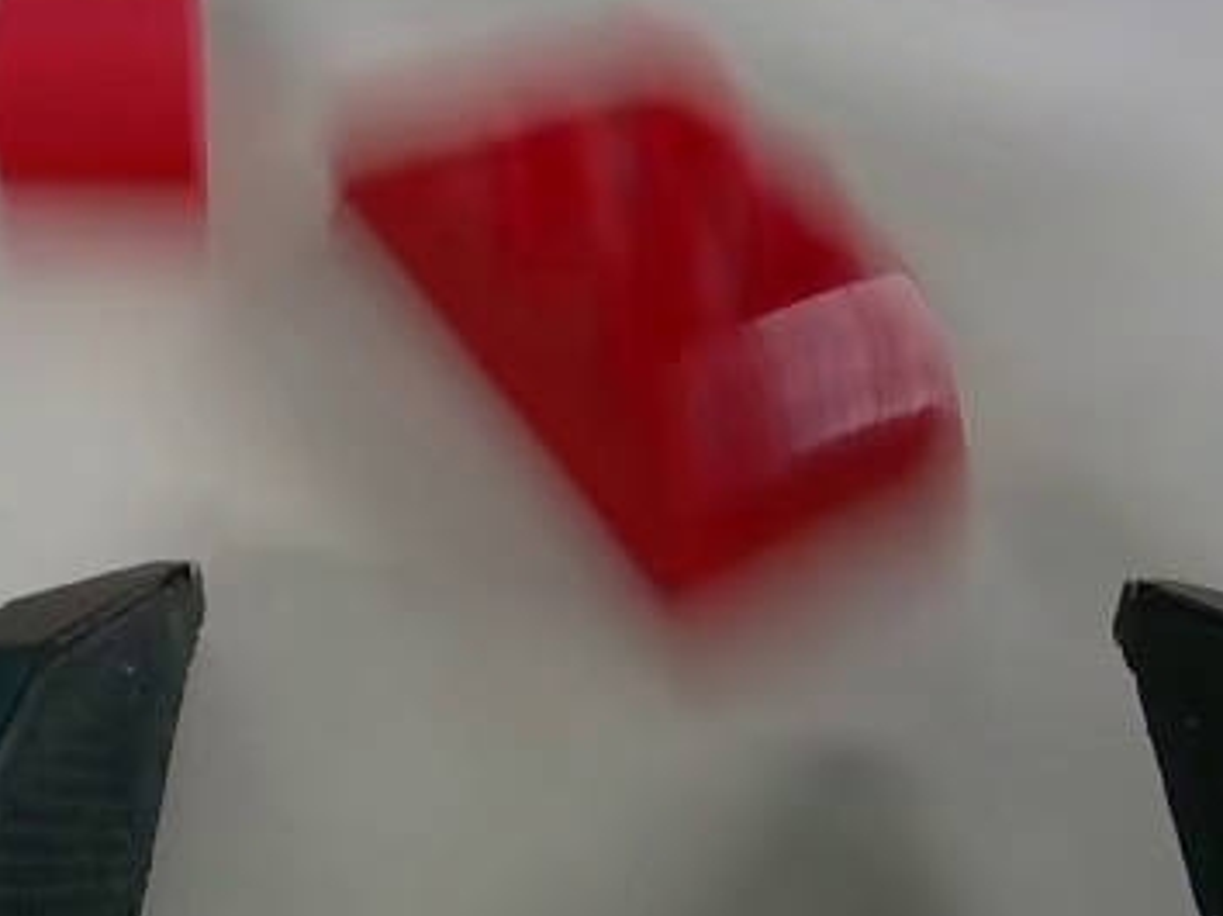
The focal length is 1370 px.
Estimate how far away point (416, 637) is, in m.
0.110
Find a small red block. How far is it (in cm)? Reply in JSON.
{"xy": [74, 77], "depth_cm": 12.9}
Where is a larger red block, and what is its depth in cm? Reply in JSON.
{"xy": [727, 254], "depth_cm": 12.1}
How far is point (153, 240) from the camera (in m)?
0.132
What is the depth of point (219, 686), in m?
0.103
